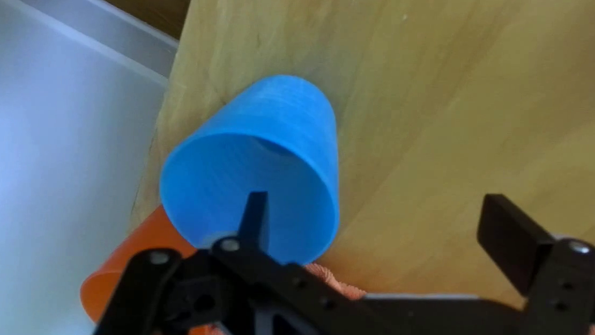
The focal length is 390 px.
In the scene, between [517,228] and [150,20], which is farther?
[150,20]

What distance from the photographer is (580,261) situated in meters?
0.11

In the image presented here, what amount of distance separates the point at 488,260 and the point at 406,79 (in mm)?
142

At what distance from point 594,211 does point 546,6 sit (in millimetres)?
127

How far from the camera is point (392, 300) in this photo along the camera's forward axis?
0.10 meters

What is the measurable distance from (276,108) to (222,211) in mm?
60

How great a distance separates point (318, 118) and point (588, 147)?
148 millimetres

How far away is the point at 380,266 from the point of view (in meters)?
0.29

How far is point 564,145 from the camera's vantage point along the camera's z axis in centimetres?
21.1

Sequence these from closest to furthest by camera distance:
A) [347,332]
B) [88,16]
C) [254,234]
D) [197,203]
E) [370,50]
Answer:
[347,332], [254,234], [197,203], [370,50], [88,16]

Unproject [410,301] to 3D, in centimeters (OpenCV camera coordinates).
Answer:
(2.7, 3.3, 9.6)

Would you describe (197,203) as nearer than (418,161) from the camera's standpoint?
Yes

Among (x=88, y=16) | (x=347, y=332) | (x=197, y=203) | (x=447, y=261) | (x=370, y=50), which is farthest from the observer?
(x=88, y=16)

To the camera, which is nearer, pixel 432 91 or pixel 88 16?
pixel 432 91

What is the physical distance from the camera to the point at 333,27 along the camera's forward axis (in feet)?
0.66

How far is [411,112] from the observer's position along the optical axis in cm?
21.8

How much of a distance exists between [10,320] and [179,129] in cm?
51.7

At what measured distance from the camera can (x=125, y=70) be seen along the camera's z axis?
982 millimetres

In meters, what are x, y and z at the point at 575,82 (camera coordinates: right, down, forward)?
(0.137, -0.042, 0.193)

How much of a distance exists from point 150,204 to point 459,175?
21.6 centimetres

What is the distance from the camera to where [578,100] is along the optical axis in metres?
0.20

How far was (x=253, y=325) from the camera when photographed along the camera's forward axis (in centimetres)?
9.9

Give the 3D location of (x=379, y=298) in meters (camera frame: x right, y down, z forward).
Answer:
(0.020, 0.033, 0.098)
